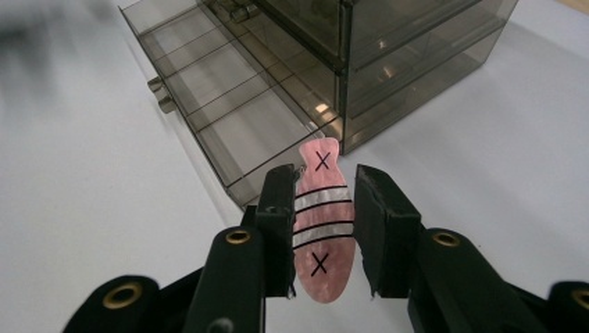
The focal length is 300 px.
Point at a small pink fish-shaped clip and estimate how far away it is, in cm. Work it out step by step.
Location: (324, 244)
Edges: (324, 139), (324, 301)
Size in pixels = 301 - 139 = 162 px
Real size ≈ 4.9 cm
Depth = focal length * real size / size in pixels = 300 * 4.9 / 162 = 9.1 cm
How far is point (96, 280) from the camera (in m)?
0.174
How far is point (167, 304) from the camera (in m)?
0.060
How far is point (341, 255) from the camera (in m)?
0.087
